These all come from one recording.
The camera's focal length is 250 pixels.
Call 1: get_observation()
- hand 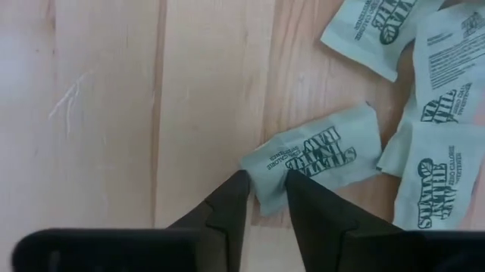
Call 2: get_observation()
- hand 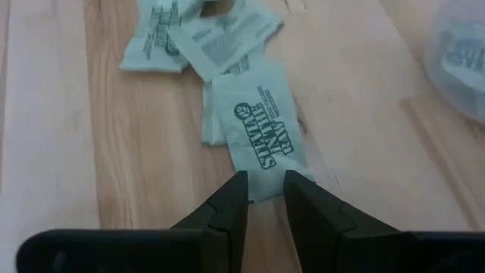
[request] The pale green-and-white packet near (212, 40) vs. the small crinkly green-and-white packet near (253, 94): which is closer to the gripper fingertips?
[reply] the small crinkly green-and-white packet
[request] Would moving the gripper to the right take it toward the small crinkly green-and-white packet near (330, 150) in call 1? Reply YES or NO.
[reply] YES
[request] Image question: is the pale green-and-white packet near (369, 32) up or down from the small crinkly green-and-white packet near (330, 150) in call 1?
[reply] up
